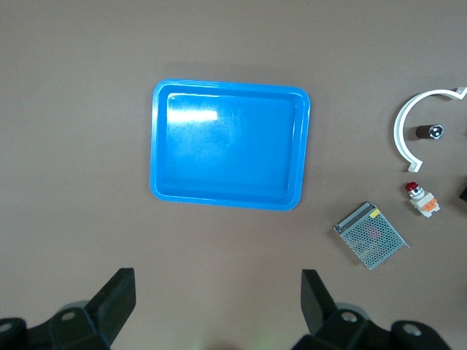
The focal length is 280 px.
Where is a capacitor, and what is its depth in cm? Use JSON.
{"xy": [429, 132], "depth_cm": 57.5}
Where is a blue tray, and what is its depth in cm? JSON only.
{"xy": [161, 139], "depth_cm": 63.2}
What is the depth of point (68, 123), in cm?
64.6
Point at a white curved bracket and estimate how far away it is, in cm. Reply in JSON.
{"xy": [399, 132], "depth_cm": 59.8}
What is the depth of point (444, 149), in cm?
62.2
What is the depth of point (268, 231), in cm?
66.4
